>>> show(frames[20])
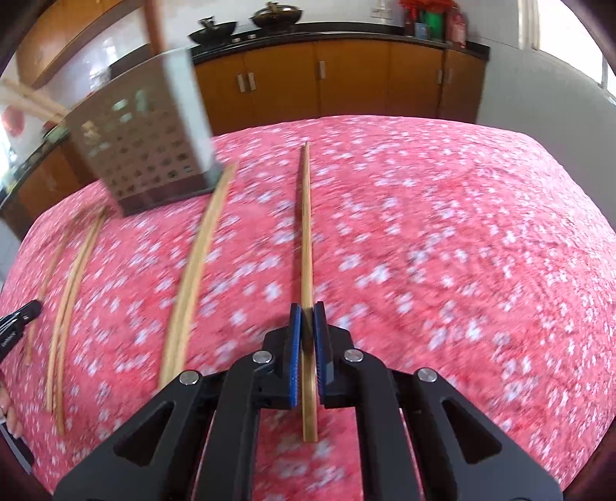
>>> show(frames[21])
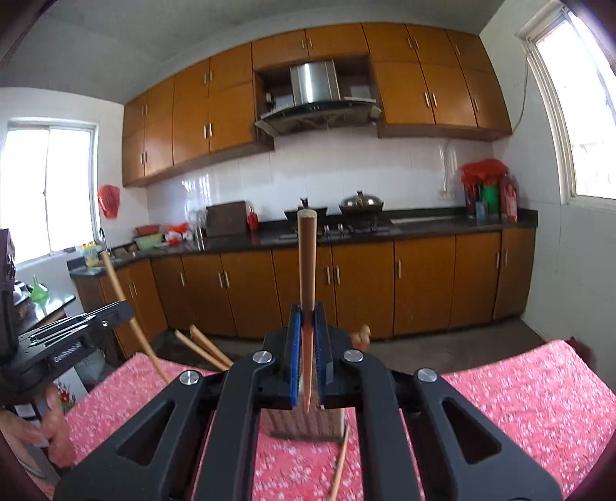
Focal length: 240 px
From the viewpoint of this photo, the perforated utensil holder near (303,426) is 29.5 centimeters away.
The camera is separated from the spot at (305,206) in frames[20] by 18.2 centimeters.
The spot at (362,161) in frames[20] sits 22.5 centimeters from the camera.
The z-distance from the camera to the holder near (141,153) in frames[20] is 16.5 centimeters.
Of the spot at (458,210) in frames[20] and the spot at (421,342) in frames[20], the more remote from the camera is the spot at (458,210) in frames[20].
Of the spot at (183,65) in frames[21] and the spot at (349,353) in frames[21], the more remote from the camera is the spot at (183,65) in frames[21].
